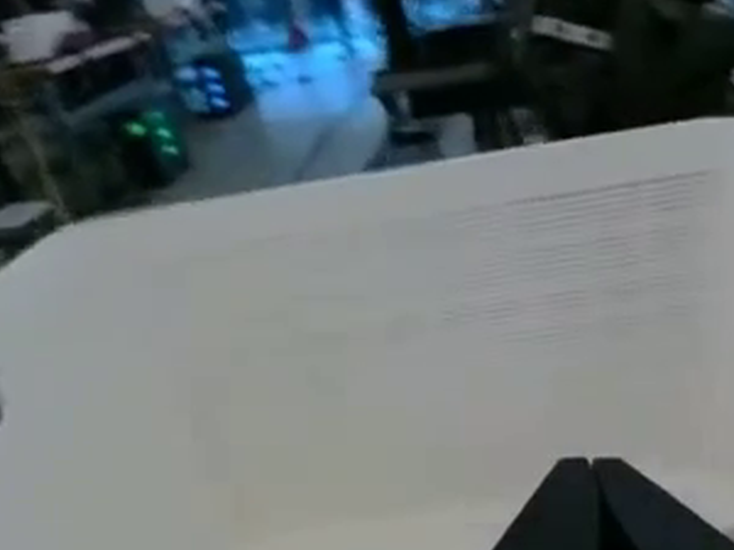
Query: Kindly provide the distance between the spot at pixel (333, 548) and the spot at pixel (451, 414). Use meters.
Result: 0.112
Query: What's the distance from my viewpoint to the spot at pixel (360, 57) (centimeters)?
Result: 506.4
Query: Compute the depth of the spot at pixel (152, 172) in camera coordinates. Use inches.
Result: 183.1
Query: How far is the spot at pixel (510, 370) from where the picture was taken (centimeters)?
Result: 43.8
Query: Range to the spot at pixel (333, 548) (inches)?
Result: 18.8
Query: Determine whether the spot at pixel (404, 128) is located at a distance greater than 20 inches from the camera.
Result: yes
